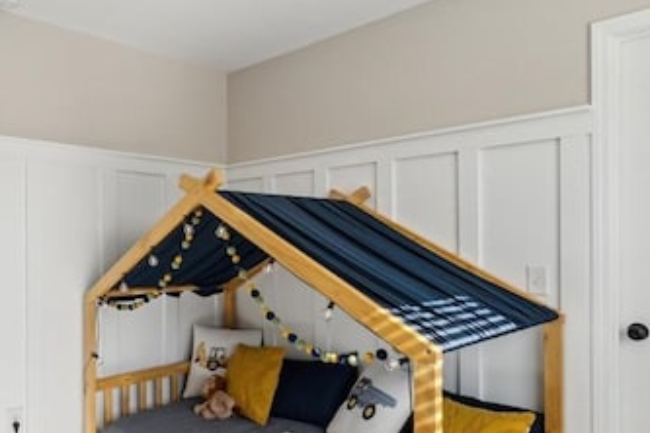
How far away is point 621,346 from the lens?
231 cm

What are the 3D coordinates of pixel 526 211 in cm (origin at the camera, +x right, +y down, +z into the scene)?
(84, -1, 246)

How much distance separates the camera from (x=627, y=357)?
2.30 metres

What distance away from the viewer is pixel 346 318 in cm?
298

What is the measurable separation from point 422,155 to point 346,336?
106cm

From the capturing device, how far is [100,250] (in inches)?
116

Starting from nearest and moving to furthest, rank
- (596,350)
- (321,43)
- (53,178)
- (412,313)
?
(412,313) < (596,350) < (53,178) < (321,43)

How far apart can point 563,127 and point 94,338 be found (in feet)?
8.15

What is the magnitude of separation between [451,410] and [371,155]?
1.34 metres

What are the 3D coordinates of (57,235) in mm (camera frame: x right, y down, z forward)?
(-1467, 102, 2740)

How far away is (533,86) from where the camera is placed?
2.49 metres

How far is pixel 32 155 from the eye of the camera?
8.68 ft

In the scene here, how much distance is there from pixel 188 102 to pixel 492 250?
7.12 feet

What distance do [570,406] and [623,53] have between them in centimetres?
143

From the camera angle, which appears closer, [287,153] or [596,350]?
[596,350]

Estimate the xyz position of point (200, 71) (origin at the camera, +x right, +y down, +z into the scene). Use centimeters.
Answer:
(-88, -100, 366)

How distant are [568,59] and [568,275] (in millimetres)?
888

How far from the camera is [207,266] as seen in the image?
9.16 feet

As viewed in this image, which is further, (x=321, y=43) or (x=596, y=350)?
(x=321, y=43)

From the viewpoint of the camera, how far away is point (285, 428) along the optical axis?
2.73 meters

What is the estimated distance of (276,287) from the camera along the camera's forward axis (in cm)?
333

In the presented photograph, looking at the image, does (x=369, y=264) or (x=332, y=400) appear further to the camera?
(x=332, y=400)

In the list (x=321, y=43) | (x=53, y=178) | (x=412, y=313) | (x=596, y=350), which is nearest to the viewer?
(x=412, y=313)
